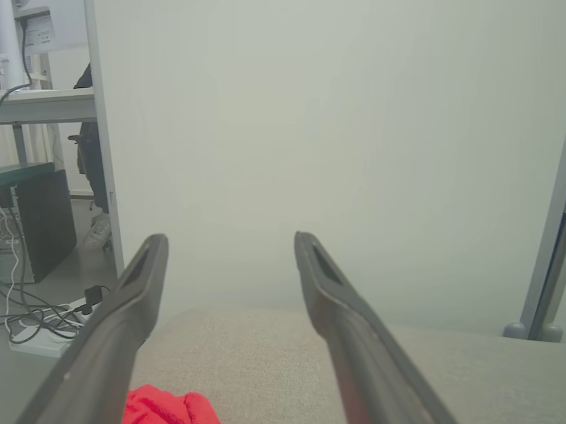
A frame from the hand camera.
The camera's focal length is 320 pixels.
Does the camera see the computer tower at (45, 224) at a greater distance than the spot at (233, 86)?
Yes

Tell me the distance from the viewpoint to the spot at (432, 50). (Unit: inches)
Maybe 24.8 in.

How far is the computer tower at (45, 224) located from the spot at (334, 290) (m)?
Looks like 1.765 m.

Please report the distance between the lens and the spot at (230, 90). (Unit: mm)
About 681 mm.

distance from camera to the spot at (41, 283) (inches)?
51.7 in.

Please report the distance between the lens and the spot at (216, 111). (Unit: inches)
It's roughly 27.3 in from the lens.

